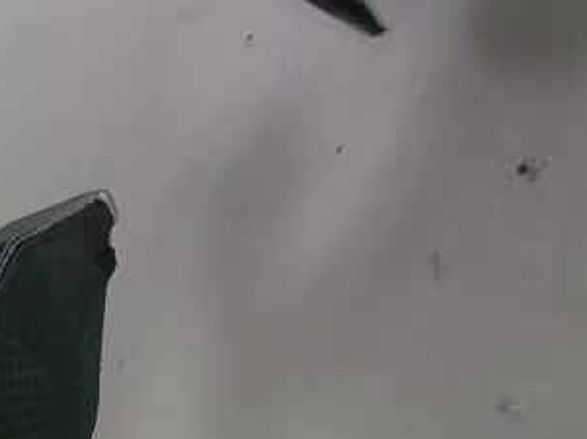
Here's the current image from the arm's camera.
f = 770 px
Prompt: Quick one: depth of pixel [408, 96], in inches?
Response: 6.8

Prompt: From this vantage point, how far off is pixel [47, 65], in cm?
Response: 20.9

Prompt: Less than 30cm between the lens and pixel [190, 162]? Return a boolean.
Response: true

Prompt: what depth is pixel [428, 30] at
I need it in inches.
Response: 6.9

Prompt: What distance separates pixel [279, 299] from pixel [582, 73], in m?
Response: 0.081

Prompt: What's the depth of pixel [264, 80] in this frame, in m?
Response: 0.185

